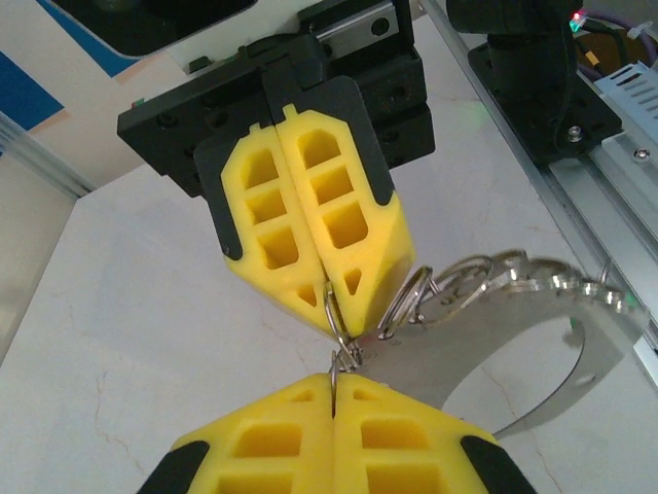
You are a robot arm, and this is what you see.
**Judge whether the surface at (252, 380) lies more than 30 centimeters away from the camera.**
yes

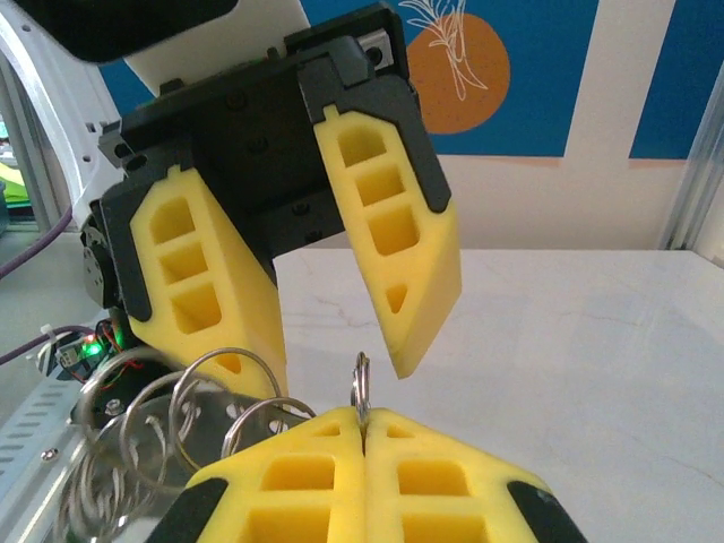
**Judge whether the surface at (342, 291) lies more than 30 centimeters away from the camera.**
yes

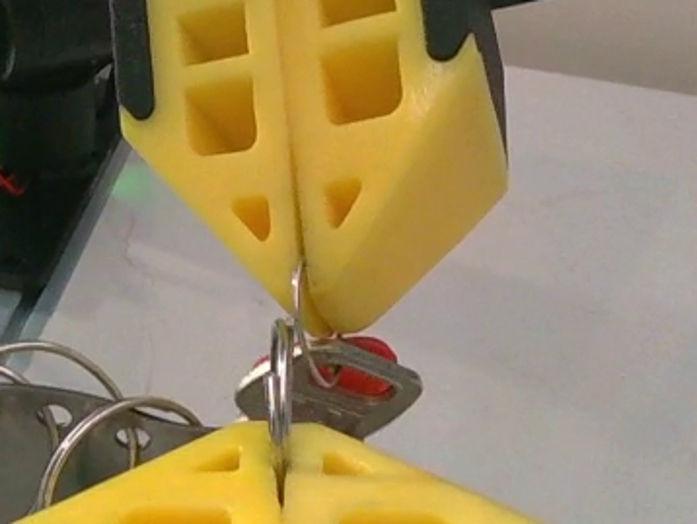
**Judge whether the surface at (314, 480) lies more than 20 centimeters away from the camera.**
no

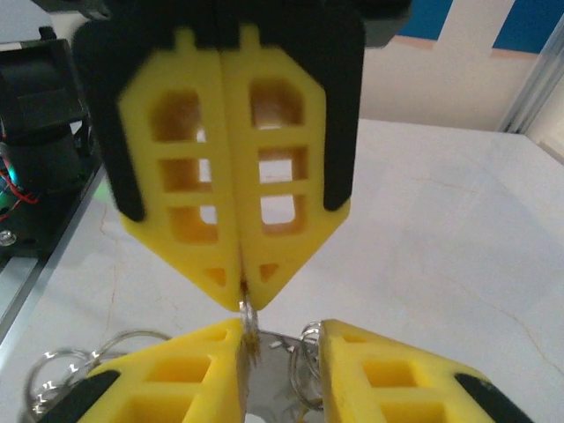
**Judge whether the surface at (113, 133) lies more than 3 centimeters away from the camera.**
yes

